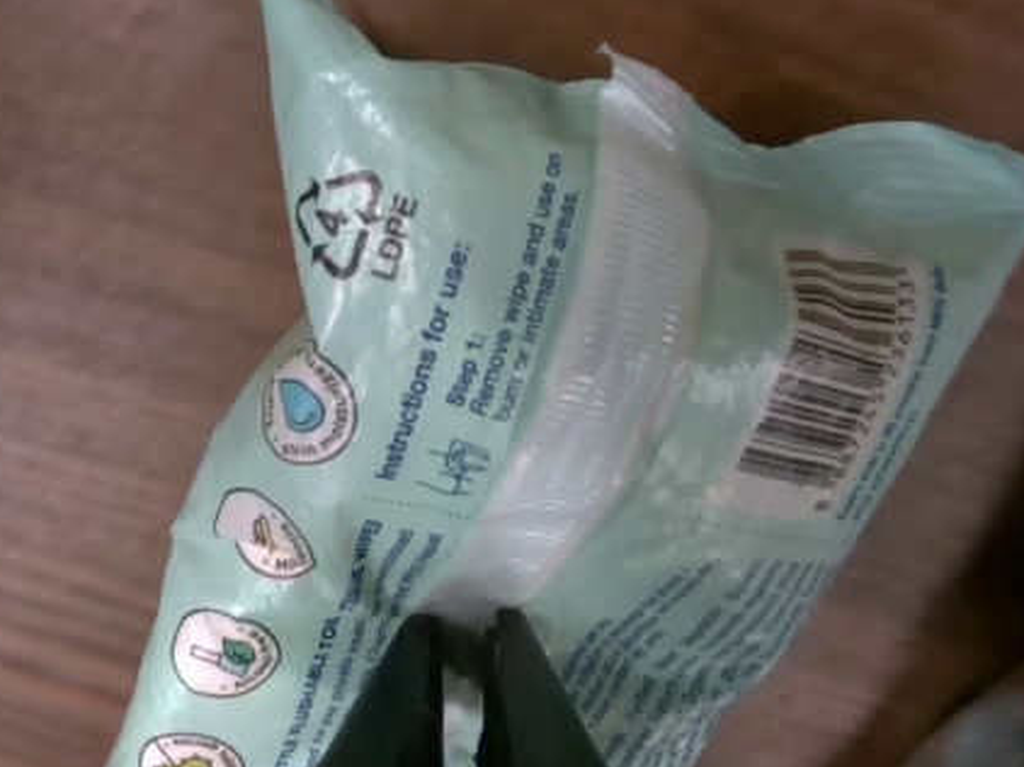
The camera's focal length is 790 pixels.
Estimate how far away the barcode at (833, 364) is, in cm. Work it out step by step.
True size: about 2.9 cm
Endpoints: (799, 516), (857, 260)
Size in the image = sqrt((857 - 799)^2 + (516 - 260)^2) = 262 px
Distance = focal length * true size / size in the image = 790 * 2.9 / 262 = 8.7 cm
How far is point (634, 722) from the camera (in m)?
0.10
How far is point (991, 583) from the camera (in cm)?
11.6
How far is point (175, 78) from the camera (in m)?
0.09
